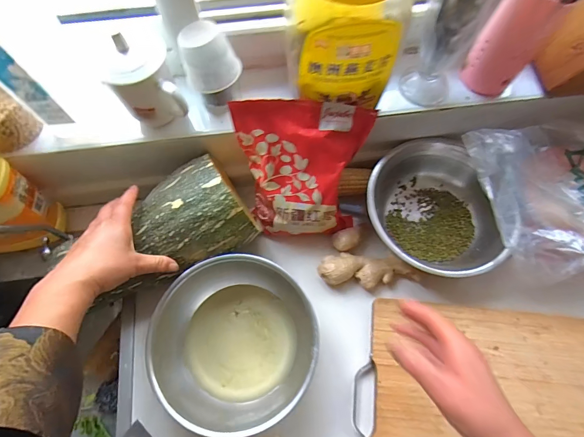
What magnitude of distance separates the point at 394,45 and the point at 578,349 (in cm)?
51.4

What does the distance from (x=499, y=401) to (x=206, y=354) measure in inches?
15.19

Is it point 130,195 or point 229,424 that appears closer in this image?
point 229,424

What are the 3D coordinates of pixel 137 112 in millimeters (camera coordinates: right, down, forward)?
(-207, -143, 465)

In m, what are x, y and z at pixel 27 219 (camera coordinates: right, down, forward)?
(-0.401, 0.002, 0.524)

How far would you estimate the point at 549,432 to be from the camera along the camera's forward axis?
0.469 meters

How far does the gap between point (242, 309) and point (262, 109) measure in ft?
1.007

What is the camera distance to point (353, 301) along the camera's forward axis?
55.0 cm

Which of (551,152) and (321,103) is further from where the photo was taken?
(551,152)

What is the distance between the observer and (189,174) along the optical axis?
0.480 meters

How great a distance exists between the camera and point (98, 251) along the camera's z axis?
38.6 cm

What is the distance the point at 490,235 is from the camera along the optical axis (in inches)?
21.49

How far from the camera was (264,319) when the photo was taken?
545 mm

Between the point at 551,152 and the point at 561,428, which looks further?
the point at 551,152

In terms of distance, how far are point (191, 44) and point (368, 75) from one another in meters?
0.226

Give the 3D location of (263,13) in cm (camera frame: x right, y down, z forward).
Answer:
(-3.7, -26.6, 44.9)

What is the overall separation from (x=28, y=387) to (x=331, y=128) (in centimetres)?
41.5

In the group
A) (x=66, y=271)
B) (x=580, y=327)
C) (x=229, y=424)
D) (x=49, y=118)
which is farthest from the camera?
(x=580, y=327)

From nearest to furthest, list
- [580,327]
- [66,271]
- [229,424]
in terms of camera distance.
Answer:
[66,271] → [229,424] → [580,327]

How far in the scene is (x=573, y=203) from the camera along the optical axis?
0.510 m

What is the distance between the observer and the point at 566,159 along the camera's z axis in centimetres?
52.8

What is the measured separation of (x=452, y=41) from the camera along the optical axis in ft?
1.415

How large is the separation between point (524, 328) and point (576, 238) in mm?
150
